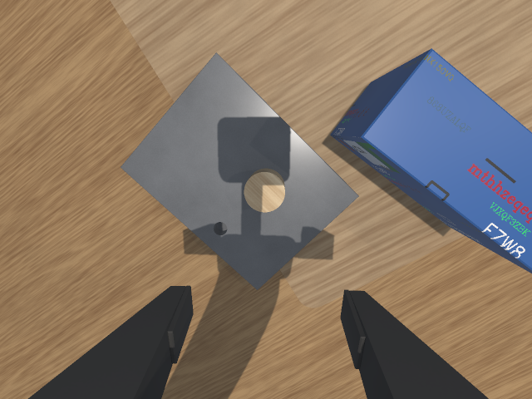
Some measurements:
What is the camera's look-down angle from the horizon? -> 77 deg
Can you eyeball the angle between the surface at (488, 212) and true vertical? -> 90 deg
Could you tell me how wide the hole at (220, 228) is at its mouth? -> 1 centimeter
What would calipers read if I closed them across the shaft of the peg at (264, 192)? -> 3 centimeters
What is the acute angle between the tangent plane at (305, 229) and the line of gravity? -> 90 deg
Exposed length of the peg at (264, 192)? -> 2 centimeters
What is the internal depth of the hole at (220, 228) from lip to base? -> 1 centimeter
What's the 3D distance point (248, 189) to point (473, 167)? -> 13 centimeters
